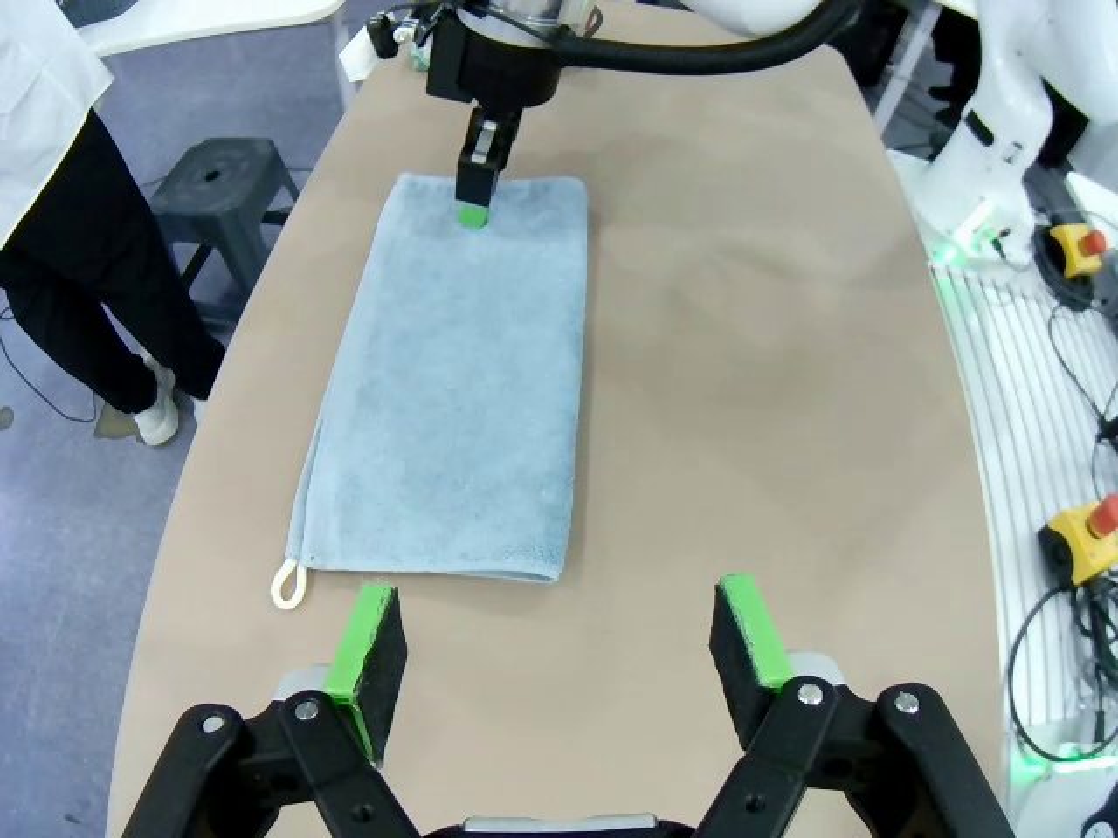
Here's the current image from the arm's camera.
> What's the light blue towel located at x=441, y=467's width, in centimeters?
17.5 cm or so.
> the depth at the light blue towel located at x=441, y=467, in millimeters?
It's roughly 405 mm from the lens.
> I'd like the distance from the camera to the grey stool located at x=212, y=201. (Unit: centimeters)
It's 115.3 cm away.
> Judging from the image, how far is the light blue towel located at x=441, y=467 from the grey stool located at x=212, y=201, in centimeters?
About 112.4 cm apart.
